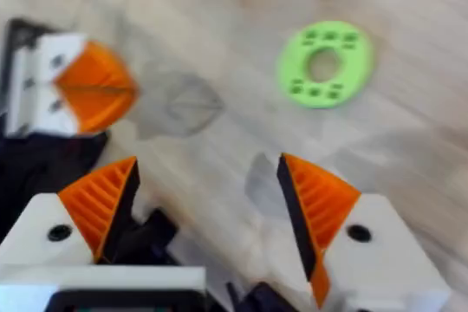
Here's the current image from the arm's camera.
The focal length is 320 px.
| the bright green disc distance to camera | 34.0 cm |
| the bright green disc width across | 8.7 cm |
